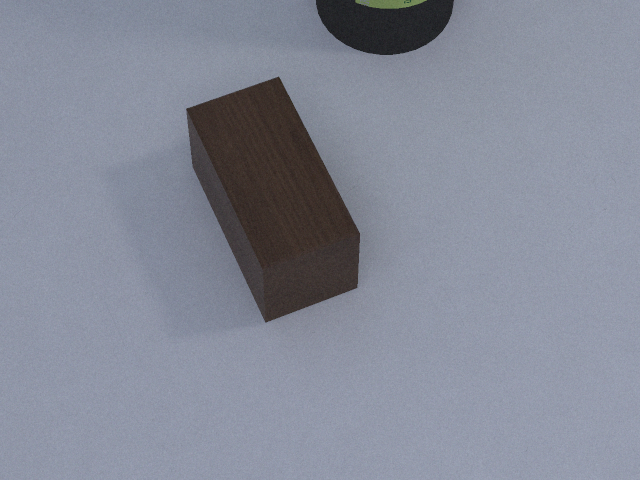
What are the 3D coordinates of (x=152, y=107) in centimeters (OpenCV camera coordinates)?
(-8.9, -7.0, 88.8)

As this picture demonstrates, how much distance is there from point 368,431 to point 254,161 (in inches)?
5.51

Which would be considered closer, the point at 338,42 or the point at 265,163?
the point at 265,163

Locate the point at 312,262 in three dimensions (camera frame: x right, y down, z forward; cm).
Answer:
(-0.4, 1.1, 79.0)

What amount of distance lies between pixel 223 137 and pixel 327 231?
7.3 cm

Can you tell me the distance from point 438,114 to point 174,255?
0.161m

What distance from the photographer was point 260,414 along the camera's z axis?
798mm

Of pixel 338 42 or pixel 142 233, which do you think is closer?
pixel 142 233

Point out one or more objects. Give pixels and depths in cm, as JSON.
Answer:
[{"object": "block", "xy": [273, 199], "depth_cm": 79.4}]

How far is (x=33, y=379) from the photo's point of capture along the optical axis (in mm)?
807

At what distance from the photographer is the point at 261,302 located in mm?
812

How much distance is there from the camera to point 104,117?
88.5 cm

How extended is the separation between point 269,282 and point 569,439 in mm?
160

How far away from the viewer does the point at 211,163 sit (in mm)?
808

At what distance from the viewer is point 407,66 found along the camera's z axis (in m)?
0.902

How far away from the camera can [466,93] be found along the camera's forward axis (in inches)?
35.17

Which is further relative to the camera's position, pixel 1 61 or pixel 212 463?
pixel 1 61

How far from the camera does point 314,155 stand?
80.7 cm
